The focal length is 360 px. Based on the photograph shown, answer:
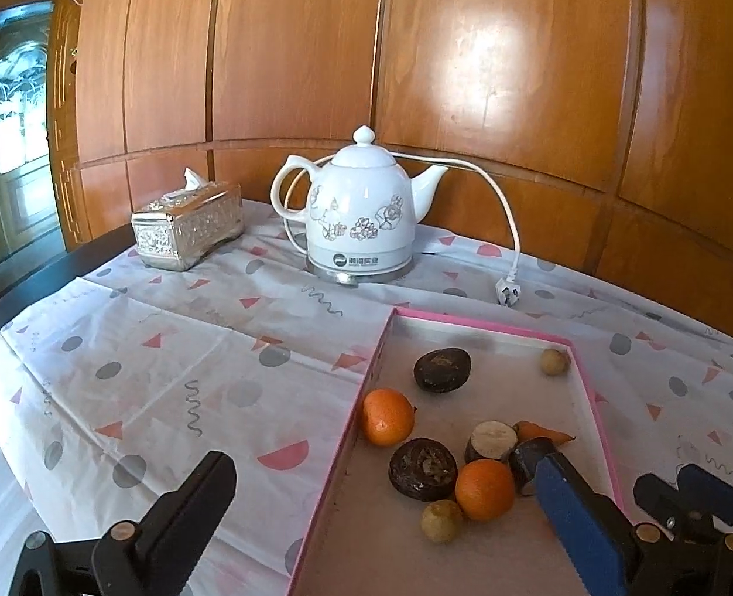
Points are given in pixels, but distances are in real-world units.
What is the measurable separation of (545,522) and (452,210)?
468 millimetres

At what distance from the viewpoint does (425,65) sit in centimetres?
46.4

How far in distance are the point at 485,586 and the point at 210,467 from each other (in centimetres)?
16.8

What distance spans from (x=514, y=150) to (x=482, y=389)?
36.8cm

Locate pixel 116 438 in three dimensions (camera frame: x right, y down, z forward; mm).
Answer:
(-203, 103, 221)

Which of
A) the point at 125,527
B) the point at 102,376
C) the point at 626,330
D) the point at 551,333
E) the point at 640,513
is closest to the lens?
the point at 125,527

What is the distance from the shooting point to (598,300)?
47.6 cm

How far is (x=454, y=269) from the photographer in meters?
0.509

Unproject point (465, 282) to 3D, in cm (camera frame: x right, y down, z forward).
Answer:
(13.2, -2.3, 47.3)

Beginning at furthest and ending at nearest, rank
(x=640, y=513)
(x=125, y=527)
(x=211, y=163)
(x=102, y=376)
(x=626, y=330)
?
(x=211, y=163) → (x=626, y=330) → (x=102, y=376) → (x=640, y=513) → (x=125, y=527)

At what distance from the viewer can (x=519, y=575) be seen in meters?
0.147

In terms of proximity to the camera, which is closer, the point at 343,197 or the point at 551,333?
the point at 551,333

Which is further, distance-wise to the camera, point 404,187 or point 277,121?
point 277,121

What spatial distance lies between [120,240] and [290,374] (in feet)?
1.987

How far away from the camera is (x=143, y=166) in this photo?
0.787 meters

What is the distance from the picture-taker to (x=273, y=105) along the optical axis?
58.7cm

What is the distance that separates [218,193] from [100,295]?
0.797 feet

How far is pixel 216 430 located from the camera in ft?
0.796

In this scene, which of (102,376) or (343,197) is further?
(343,197)

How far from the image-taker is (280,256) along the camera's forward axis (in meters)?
0.521

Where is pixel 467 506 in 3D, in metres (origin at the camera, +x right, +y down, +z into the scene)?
(0.057, 0.116, 0.172)

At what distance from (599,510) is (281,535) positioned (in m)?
0.178

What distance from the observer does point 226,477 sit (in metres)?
0.091
